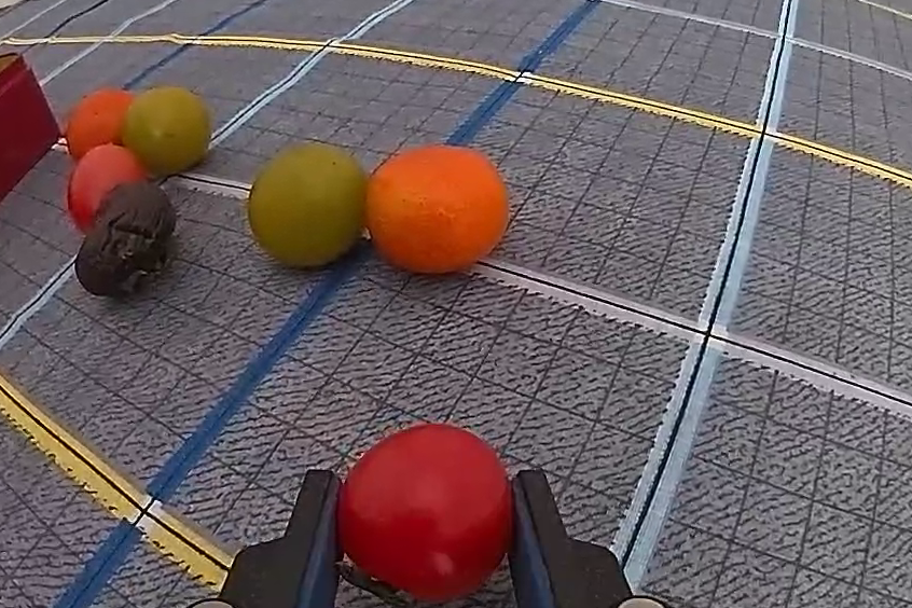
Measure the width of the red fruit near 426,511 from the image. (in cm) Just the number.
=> 3.0
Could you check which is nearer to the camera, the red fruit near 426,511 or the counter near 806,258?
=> red fruit
